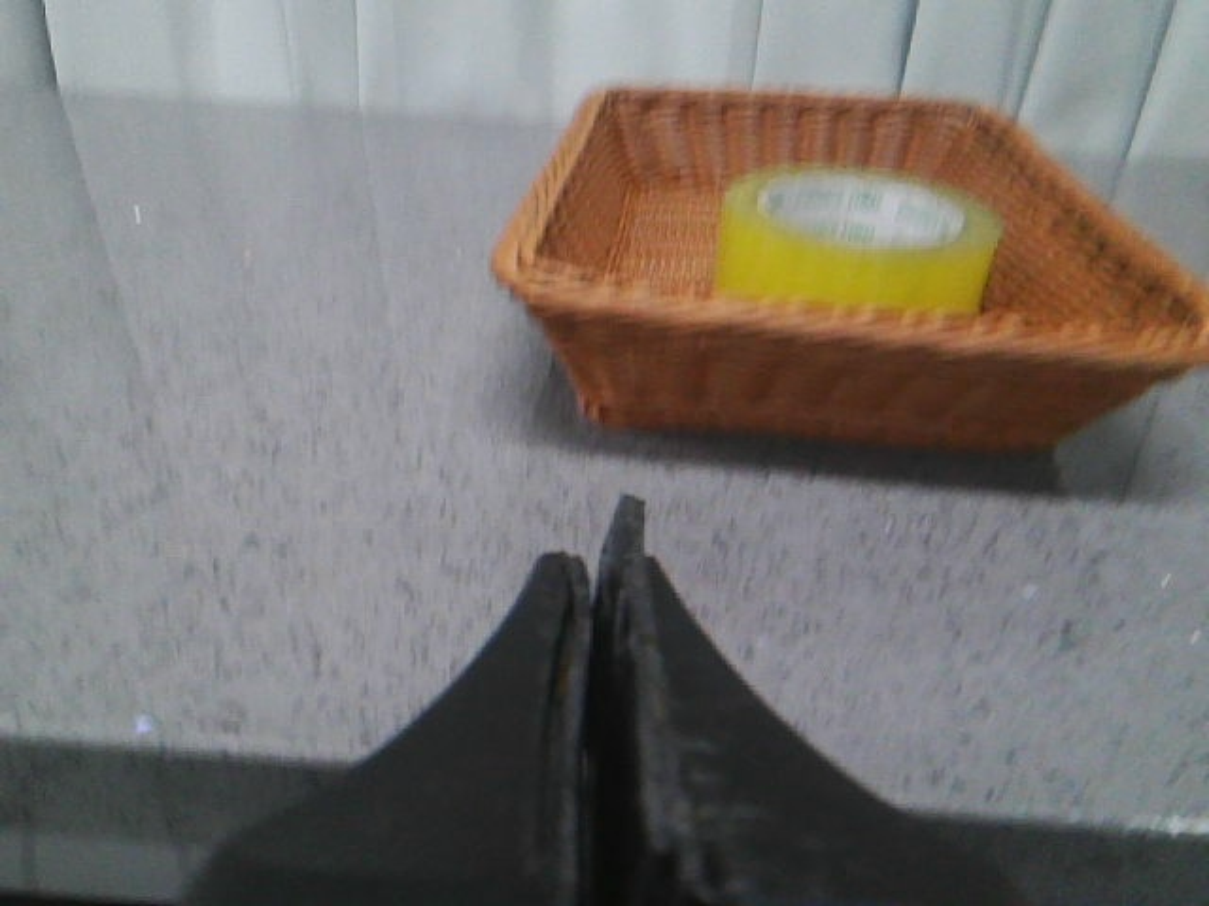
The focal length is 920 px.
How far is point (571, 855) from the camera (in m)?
0.067
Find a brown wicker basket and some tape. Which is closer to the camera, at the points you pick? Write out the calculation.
Brown wicker basket: pixel (648, 225), depth ≈ 51.1 cm
Tape: pixel (851, 246), depth ≈ 33.7 cm
Depths: 33.7 < 51.1
Answer: tape
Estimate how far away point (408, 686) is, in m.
0.233
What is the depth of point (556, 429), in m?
0.340
